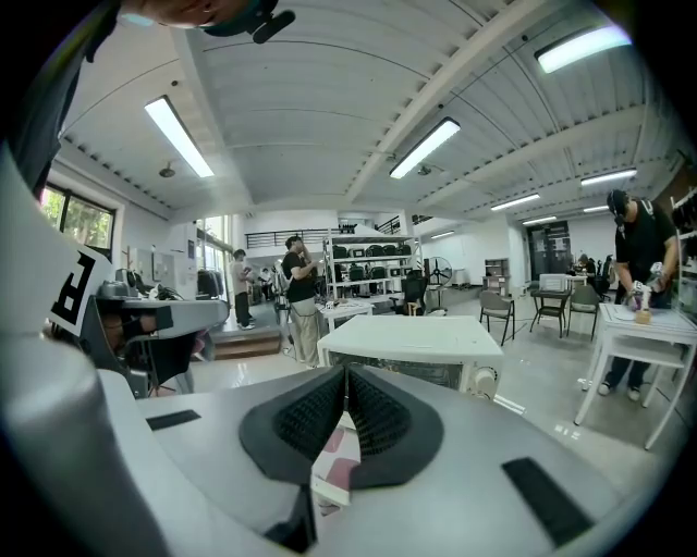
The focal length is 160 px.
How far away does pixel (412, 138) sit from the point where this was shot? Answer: 1.66 m
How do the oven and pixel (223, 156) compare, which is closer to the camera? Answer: The oven
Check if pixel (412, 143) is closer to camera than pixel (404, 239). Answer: Yes
